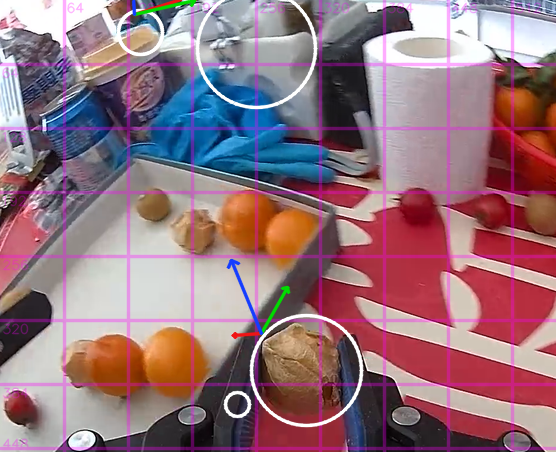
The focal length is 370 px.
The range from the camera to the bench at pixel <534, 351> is 14.2cm.
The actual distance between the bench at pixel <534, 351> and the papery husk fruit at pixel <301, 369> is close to 13.0cm.
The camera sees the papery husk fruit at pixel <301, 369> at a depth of 9.7cm.
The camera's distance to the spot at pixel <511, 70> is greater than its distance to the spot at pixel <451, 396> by 5.7cm.
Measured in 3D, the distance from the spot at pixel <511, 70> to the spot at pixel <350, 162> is 14.2cm.
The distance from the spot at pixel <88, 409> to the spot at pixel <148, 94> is 26.5cm.
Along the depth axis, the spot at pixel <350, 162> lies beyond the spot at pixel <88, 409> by 9.6cm.
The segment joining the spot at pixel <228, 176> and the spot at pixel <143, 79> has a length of 14.4cm.
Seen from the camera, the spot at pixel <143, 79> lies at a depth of 29.9cm.
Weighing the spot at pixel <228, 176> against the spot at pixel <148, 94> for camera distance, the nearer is the spot at pixel <228, 176>.
